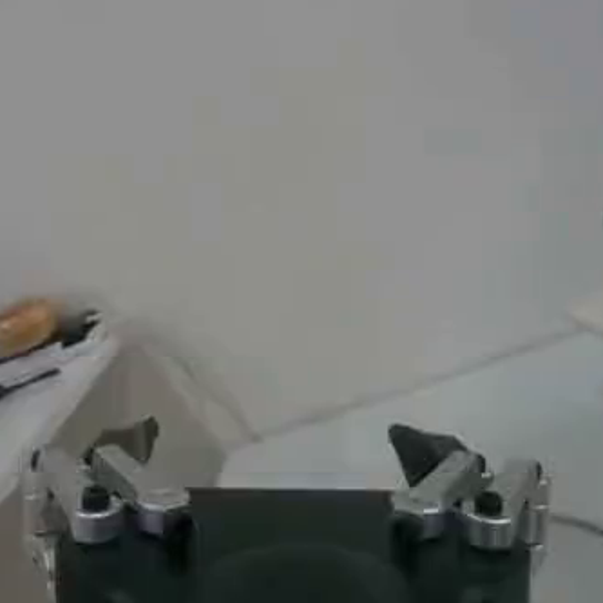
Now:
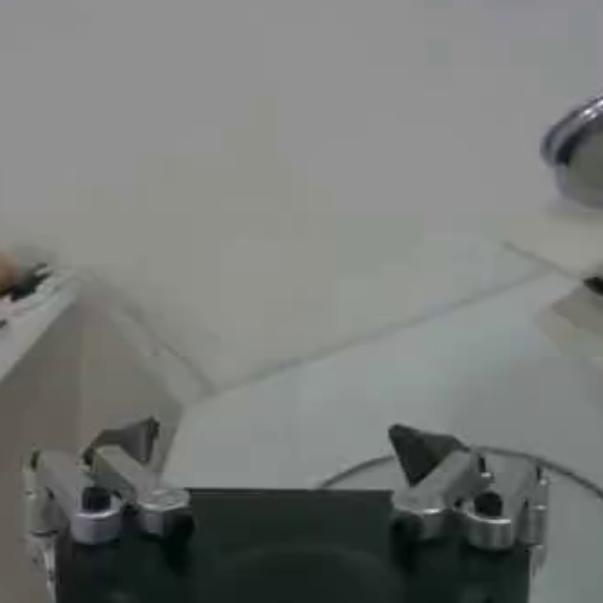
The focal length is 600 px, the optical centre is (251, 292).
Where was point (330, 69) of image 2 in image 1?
[378, 126]
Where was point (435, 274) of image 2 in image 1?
[481, 326]
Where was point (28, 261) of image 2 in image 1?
[79, 307]
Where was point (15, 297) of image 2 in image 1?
[66, 344]
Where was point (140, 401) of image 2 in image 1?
[183, 446]
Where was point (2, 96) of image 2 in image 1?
[59, 149]
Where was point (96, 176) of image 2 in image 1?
[147, 226]
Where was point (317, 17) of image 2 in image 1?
[367, 76]
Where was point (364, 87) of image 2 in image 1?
[412, 143]
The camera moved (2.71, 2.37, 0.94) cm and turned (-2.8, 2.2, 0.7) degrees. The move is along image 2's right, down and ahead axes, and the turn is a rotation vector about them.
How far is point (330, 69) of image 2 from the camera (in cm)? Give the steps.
In image 1: (378, 126)
Lens distortion: small
Without the rotation = (378, 126) rotated by (2.8, -2.2, -0.7) degrees = (354, 94)
Parallax in y = 94 - 69 = 25 px
Pixels from centre = 94 - 292 = -198 px
Depth = (focal length * move down - pixels from centre * move ahead) / parallax = (600 * 2.37 - (-198) * 0.94) / 25 = (1422 - (-186.12)) / 25 = 1608.12 / 25 = 64.3 cm
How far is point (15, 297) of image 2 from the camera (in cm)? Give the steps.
In image 1: (66, 344)
Lens distortion: small
Without the rotation = (66, 344) rotated by (2.8, -2.2, -0.7) degrees = (42, 317)
Parallax in x = 42 - 15 = 27 px
Pixels from centre = 42 - 251 = -209 px
Depth = (focal length * move right - pixels from centre * move ahead) / parallax = (600 * 2.71 - (-209) * 0.94) / 27 = (1626 - (-196.46)) / 27 = 1822.46 / 27 = 67.5 cm
